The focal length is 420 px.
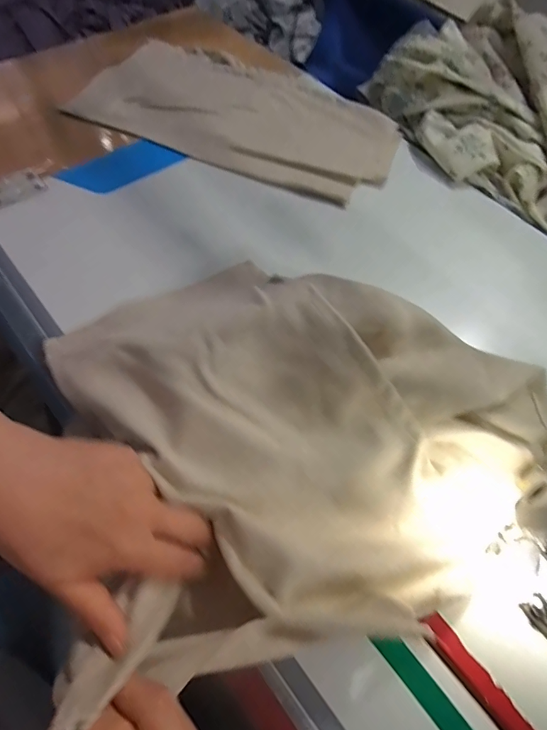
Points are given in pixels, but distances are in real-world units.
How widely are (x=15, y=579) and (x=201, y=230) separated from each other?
43.0 centimetres

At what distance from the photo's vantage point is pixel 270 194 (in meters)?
0.484

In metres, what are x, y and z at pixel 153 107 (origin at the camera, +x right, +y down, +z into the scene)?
(-0.160, -0.342, 0.563)

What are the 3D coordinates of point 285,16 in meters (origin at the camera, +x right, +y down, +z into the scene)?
(0.055, -1.571, 1.911)

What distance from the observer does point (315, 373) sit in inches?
12.31

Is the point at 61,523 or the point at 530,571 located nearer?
the point at 61,523

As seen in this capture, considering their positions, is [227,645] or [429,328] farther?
[429,328]

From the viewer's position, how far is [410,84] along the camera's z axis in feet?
1.845

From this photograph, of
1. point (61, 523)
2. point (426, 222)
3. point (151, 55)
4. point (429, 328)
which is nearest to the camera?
point (61, 523)

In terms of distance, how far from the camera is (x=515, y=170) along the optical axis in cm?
50.8

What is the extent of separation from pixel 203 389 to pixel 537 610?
281mm

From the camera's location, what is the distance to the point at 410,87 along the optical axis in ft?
1.853

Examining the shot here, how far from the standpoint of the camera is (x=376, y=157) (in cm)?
54.0

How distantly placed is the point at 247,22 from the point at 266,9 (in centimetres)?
10.4

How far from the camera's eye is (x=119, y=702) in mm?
208

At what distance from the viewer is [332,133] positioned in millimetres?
564

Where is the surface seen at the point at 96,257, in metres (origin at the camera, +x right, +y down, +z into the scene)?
(-0.189, -0.115, 0.452)

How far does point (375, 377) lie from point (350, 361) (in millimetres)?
22

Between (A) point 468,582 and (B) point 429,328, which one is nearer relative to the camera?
(A) point 468,582

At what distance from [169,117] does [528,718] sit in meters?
0.690

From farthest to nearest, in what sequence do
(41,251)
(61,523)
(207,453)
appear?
(41,251) → (207,453) → (61,523)

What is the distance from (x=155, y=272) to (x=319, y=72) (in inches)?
23.81

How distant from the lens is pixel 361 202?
500 millimetres
